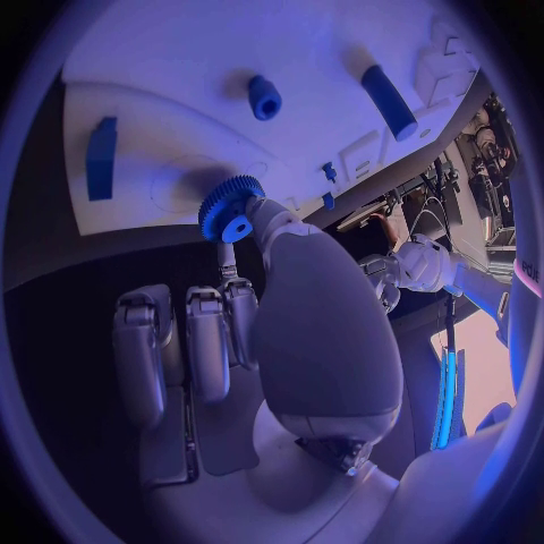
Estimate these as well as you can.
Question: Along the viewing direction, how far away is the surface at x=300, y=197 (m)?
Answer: 0.242 meters.

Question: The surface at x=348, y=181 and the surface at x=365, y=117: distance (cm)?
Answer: 15.9 centimeters.

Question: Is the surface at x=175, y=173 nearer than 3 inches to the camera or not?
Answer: No.

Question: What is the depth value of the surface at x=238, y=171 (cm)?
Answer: 12.4 centimeters.

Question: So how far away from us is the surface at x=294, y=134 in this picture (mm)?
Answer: 102 millimeters.

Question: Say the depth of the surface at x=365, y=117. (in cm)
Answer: 10.0 centimeters.

